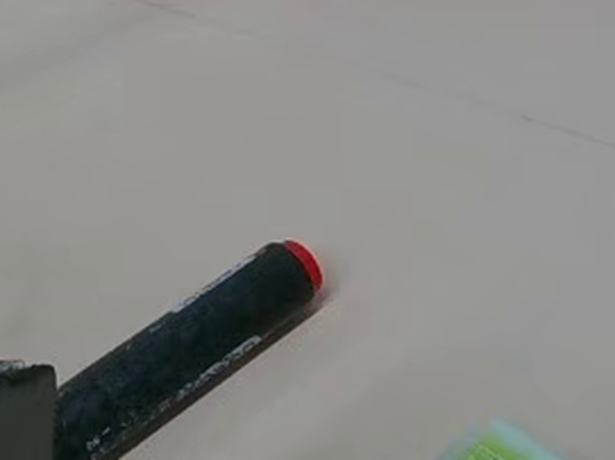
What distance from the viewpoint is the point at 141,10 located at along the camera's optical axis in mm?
351

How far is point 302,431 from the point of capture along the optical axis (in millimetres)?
188

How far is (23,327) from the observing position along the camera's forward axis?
0.212 m

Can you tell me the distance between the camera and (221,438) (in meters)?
0.186

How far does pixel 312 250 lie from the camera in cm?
23.5

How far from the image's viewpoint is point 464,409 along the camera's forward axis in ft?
0.633

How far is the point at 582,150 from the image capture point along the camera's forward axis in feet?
0.890

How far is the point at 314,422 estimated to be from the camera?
0.190m

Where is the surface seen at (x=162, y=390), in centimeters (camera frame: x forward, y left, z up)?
(18.7, 3.1, -3.4)

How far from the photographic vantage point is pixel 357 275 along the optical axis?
0.228 m
